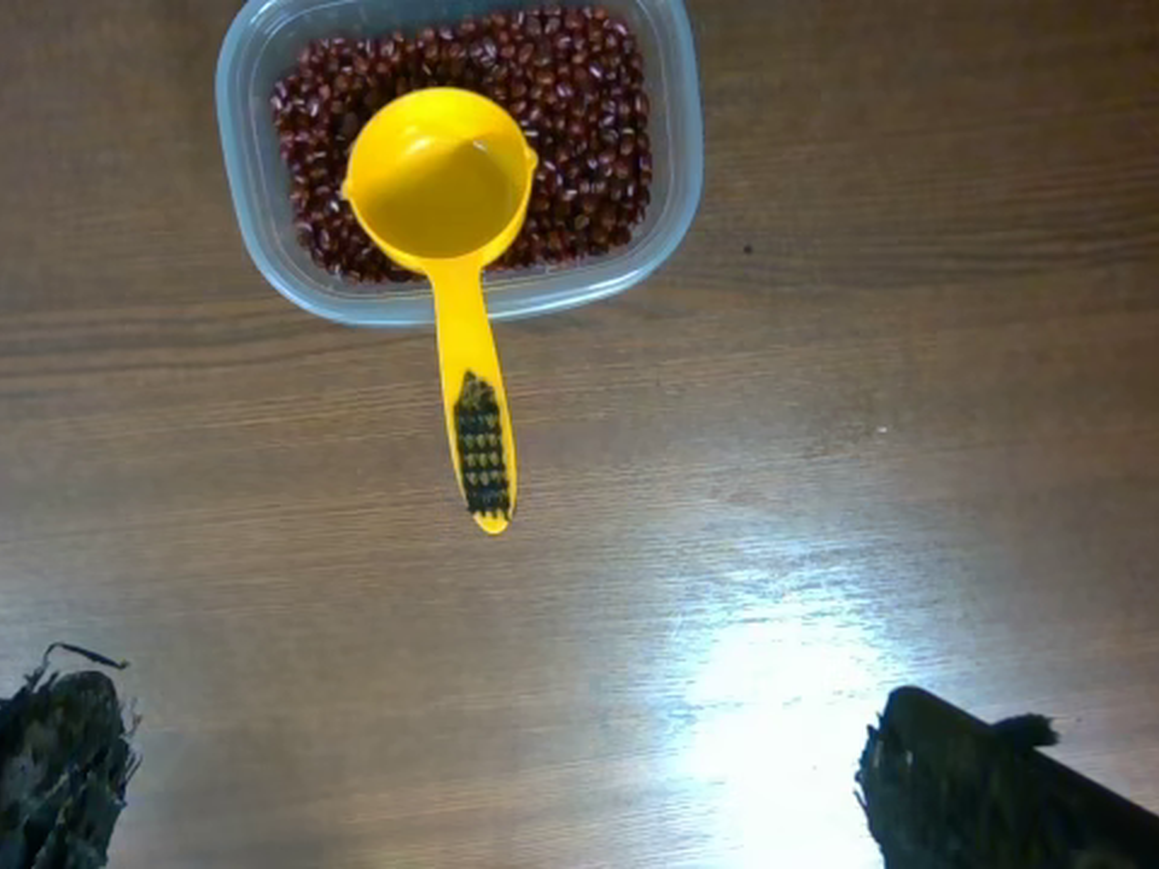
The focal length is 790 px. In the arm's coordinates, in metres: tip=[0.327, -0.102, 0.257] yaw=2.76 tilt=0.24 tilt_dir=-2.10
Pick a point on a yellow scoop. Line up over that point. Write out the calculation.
Yellow scoop: pixel (445, 160)
Going straight down, the gripper lands at: (490, 442)
Offset right in the picture ~ -0.016 m
Offset up in the picture ~ 0.095 m
Picture right, in the arm's axes = (cos(yaw), sin(yaw)) = (cos(2.76), sin(2.76)) = (-0.928, 0.372)
Picture up, in the arm's axes = (-sin(yaw), cos(yaw)) = (-0.372, -0.928)
Move = offset right * picture right + offset up * picture up = -0.016 * (-0.928, 0.372) + 0.095 * (-0.372, -0.928) = (-0.020, -0.094) m
Goal = tip + move = (0.327, -0.102) + (-0.020, -0.094) = (0.307, -0.196) m
Length of the move = sqrt((-0.020)**2 + (-0.094)**2) = 0.096 m
Lined up before moving (within 0.02 m)? 0.096 >= 0.02, so no
